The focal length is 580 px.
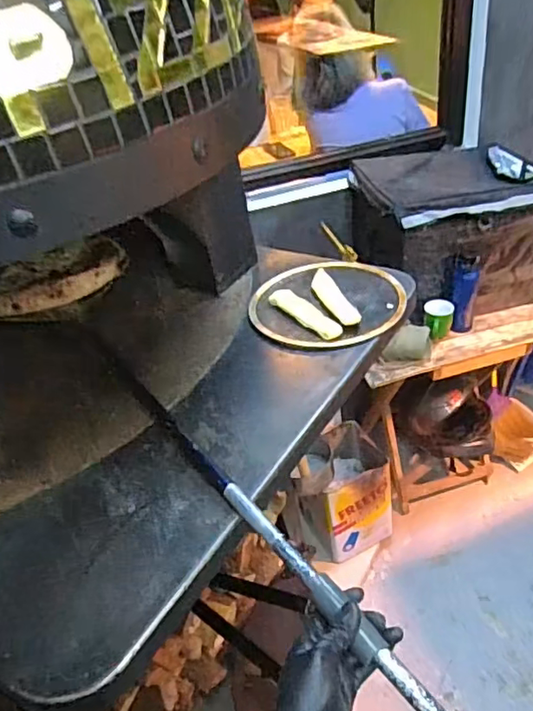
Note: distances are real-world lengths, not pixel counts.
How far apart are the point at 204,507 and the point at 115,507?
10.1 cm

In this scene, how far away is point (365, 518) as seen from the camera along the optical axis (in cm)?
169.2

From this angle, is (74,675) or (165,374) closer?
(74,675)

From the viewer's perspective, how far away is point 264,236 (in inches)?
73.76

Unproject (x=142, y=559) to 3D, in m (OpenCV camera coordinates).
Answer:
(-0.129, 0.216, 0.597)

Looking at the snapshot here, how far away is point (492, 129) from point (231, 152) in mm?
1498

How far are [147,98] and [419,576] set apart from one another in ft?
5.357

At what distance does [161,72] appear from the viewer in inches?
21.32

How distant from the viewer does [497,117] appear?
1.853 metres

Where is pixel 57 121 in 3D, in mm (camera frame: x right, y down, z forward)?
(-150, -165, 496)

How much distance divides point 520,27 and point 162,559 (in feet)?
5.961

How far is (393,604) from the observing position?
64.26 inches

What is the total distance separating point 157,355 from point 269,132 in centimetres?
185.7

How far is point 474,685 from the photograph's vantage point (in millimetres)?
1414

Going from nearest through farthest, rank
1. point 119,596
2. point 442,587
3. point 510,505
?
point 119,596 → point 442,587 → point 510,505

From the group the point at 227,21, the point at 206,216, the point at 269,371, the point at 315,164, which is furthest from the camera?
the point at 315,164

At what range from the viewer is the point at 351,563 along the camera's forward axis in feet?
5.692

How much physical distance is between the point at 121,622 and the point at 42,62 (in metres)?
0.459

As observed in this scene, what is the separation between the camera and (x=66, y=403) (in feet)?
2.692

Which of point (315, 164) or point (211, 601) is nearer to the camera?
point (211, 601)

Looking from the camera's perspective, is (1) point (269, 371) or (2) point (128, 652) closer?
(2) point (128, 652)

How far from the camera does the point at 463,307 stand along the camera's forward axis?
1601 mm

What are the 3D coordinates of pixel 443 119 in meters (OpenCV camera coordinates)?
(0.566, -0.720, 1.927)
